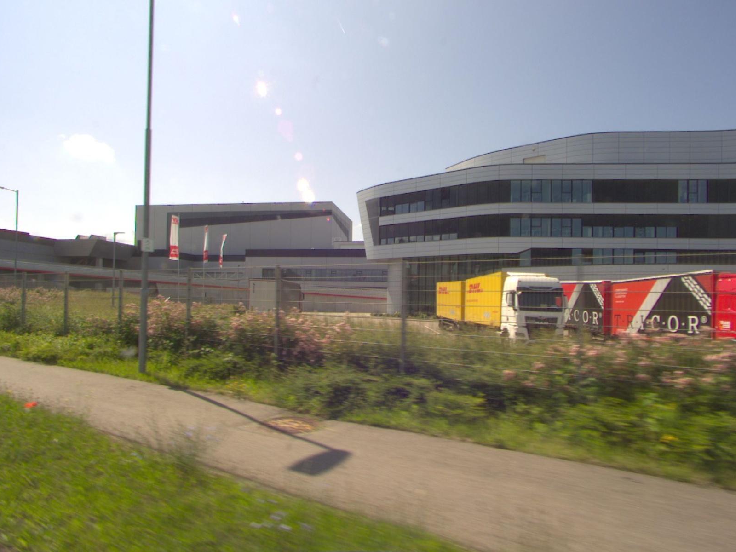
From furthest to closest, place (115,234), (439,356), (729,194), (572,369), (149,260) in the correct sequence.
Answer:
(729,194) → (115,234) → (149,260) → (439,356) → (572,369)

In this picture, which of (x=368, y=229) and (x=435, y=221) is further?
(x=368, y=229)

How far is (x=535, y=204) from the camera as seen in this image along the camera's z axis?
182ft

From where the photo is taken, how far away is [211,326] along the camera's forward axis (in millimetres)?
9117

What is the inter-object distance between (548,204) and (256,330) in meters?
53.5

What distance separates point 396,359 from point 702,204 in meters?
62.2

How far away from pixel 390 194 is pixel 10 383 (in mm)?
60478

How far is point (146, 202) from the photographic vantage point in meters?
8.58

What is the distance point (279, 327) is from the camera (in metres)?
8.16

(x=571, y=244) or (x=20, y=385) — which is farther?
(x=571, y=244)

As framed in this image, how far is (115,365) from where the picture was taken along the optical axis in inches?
347

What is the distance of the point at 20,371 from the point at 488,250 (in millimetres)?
52850

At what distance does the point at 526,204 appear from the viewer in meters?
55.6

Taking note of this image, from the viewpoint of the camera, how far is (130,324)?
408 inches

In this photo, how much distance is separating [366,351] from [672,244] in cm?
5971

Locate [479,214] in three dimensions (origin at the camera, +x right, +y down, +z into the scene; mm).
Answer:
(13916, -7457, 57052)

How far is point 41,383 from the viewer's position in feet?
23.6

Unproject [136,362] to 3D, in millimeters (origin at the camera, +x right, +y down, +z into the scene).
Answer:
(-4778, 1717, 9178)

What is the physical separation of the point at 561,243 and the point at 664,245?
11751 mm

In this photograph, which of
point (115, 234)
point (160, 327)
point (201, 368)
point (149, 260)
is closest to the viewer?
point (201, 368)

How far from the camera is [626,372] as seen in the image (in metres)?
5.46

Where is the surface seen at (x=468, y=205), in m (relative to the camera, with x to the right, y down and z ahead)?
(12.78, -8.66, 58.39)

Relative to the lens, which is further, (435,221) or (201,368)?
(435,221)
